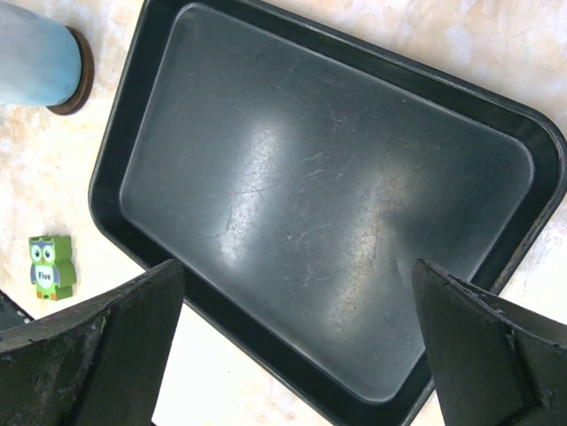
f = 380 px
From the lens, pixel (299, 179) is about 30 centimeters away.
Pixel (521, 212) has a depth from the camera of 22 centimeters.
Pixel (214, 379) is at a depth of 35 centimeters.
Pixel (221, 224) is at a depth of 34 centimeters.
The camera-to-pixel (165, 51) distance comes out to 35 centimeters.
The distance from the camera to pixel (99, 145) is 40 centimeters.
